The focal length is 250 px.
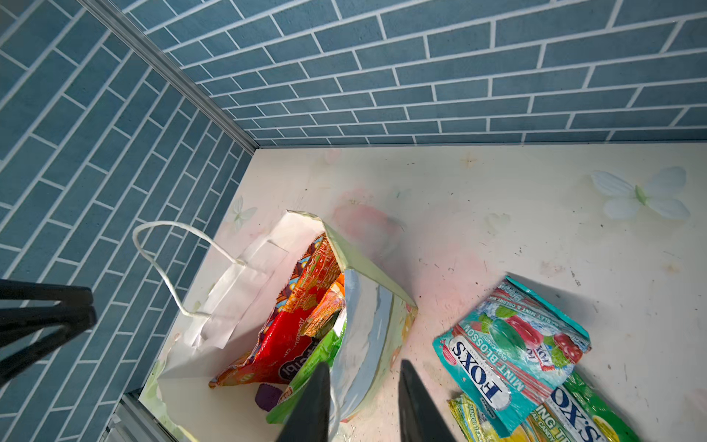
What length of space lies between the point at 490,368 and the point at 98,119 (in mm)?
844

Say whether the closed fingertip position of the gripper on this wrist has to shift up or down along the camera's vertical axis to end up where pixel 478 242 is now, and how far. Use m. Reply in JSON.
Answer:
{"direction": "up", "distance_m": 0.029}

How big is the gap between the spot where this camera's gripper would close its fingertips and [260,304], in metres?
0.253

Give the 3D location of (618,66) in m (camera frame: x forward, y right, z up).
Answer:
(0.325, 0.344, 0.200)

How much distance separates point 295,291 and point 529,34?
17.08 inches

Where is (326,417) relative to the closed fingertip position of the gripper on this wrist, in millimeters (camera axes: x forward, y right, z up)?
(-8, -11, -11)

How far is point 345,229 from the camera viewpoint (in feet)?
1.826

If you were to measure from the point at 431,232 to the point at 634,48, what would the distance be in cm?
33.7

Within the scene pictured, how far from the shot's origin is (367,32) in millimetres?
397

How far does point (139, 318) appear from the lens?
63.6 centimetres

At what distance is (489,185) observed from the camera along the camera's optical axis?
0.467m

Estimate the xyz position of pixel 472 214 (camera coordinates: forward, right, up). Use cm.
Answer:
(45.8, 21.5, 2.6)

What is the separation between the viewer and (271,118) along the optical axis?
689 mm

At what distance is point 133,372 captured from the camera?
641 mm

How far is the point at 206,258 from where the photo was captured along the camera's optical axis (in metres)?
0.712

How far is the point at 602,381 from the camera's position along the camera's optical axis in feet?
1.023

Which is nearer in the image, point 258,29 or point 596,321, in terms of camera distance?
point 596,321

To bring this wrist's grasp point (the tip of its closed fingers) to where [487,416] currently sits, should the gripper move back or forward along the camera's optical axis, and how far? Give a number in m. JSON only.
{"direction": "forward", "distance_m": 0.212}

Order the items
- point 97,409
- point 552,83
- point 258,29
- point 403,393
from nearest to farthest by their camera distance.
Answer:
point 403,393 → point 552,83 → point 258,29 → point 97,409

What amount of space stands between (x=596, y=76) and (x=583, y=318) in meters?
0.314

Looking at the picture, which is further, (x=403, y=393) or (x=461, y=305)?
(x=461, y=305)

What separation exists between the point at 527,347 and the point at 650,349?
0.485 ft

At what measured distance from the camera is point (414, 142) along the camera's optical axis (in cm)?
59.4

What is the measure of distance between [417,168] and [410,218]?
0.375ft

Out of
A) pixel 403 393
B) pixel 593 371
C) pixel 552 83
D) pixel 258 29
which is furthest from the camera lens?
pixel 258 29

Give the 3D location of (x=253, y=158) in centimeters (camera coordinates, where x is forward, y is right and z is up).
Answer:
(79.6, -32.9, 21.0)

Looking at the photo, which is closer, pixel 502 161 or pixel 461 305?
pixel 461 305
